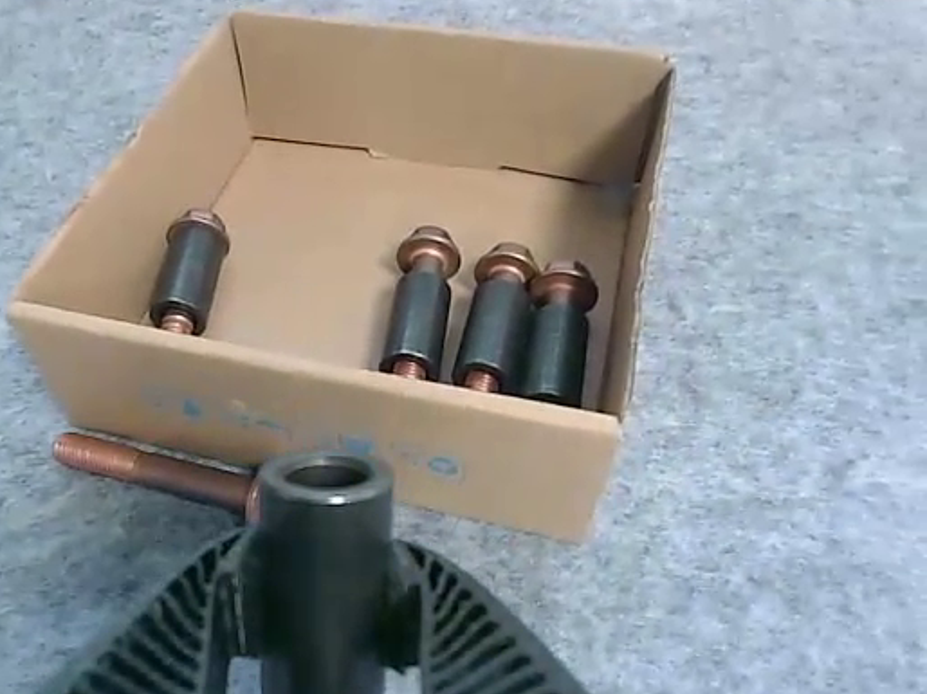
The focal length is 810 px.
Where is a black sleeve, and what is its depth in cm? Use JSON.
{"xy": [320, 575], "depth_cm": 10.2}
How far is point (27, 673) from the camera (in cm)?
20.0
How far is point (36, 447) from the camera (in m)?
0.241
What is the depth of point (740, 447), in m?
0.229
